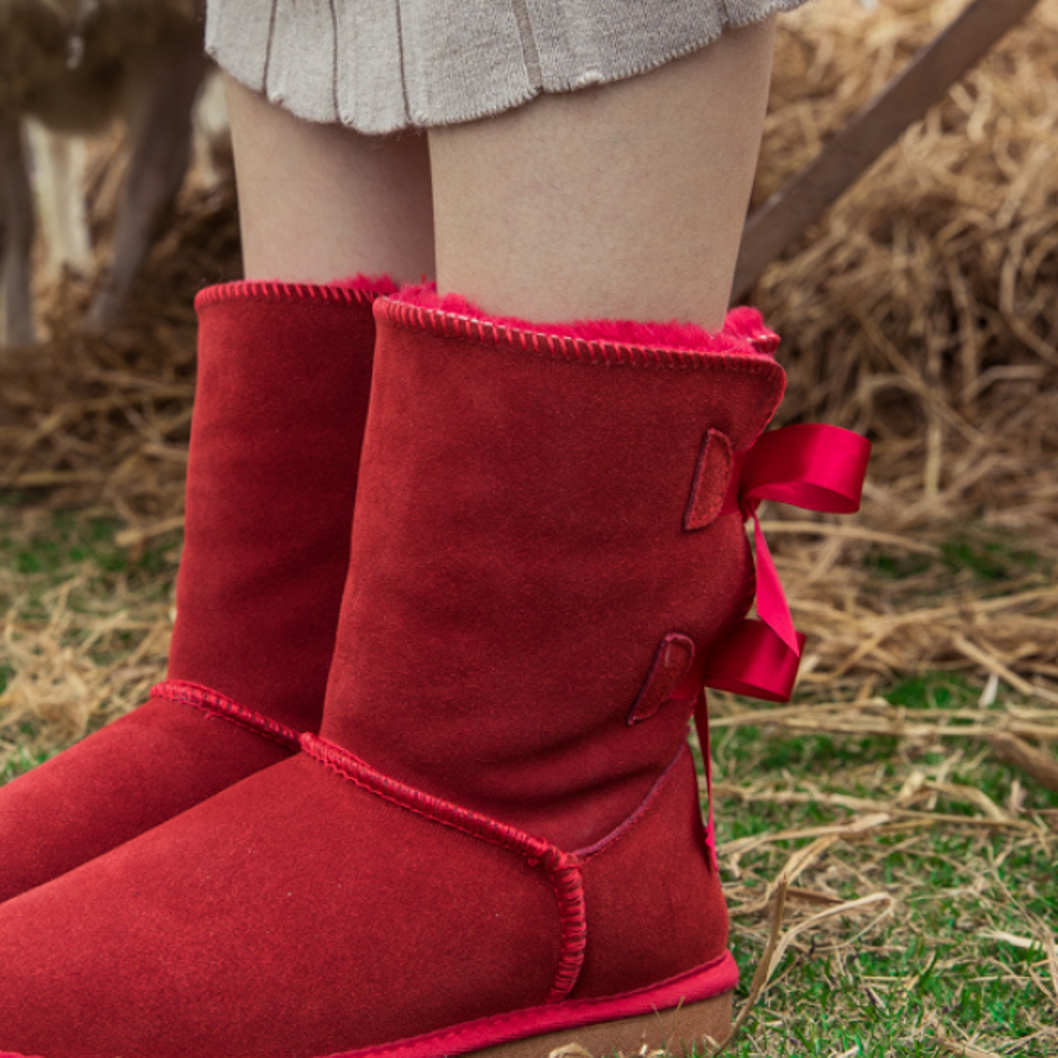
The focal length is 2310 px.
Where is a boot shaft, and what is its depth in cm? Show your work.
Pixel: (542, 559)
Edges: (481, 811), (595, 341)
Span in the image = sqrt((595 - 481)**2 + (811 - 341)**2) = 484 px
Actual span ~ 15.7 cm
Distance from the camera = focal length * actual span / span in the image = 2310 * 15.7 / 484 = 74.9 cm
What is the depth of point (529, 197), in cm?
74.2
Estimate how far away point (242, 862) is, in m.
0.747
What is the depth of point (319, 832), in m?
0.750
